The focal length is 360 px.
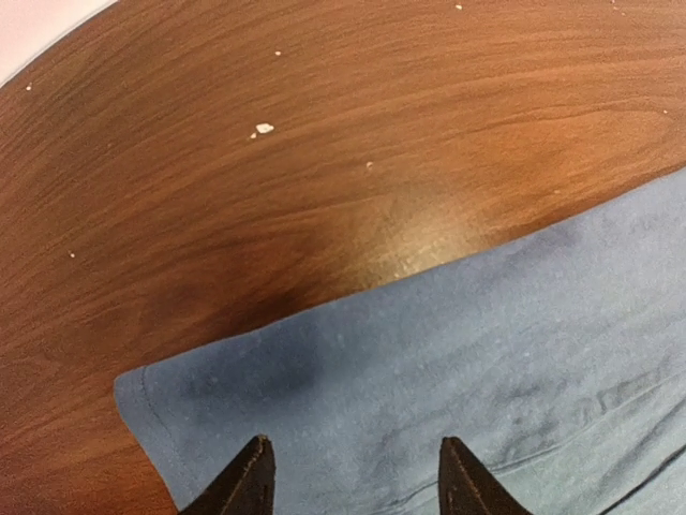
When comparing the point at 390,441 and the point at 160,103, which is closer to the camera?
the point at 390,441

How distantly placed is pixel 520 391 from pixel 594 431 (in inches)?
2.10

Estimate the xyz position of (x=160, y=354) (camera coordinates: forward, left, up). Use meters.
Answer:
(0.152, 0.091, -0.041)

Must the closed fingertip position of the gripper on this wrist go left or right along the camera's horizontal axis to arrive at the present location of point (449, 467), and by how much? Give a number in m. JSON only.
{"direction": "right", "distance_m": 0.024}

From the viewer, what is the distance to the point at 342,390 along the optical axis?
0.478ft

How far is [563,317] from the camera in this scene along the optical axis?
147 millimetres

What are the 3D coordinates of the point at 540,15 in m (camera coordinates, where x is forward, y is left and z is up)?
(0.169, -0.120, 0.161)

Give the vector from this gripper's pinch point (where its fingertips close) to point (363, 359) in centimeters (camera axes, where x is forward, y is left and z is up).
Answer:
(5.4, -0.4, 1.5)

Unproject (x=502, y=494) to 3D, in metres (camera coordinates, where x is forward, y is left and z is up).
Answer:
(0.061, -0.032, -0.047)

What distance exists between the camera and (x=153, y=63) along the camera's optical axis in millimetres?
170

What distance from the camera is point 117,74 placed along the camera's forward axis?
17.0cm

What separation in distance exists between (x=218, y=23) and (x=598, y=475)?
1.091 feet

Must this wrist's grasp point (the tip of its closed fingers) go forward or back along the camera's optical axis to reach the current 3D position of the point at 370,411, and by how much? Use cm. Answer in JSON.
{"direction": "forward", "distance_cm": 5.2}

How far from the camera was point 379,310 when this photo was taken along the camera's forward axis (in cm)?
14.9

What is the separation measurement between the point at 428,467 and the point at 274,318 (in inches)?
3.76

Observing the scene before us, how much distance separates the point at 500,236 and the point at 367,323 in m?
0.07

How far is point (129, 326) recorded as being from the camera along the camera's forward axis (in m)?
0.15

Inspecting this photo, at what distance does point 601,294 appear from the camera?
0.485 feet

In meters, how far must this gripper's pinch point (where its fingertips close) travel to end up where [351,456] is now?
0.06

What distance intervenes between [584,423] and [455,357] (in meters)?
0.08

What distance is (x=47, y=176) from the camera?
0.16 m

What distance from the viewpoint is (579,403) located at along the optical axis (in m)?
0.14

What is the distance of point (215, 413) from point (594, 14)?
0.34 m
